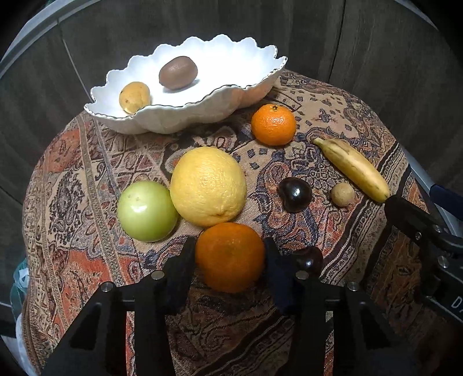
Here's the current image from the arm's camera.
Say the depth of the white scalloped bowl seen at x=237, y=73.
24.8 cm.
6.5 cm wide hole, the large yellow citrus seen at x=208, y=182 pass or not
True or false?
True.
Which has the larger depth value, the small yellow fruit seen at x=134, y=97 or the large yellow citrus seen at x=208, y=182?
The small yellow fruit.
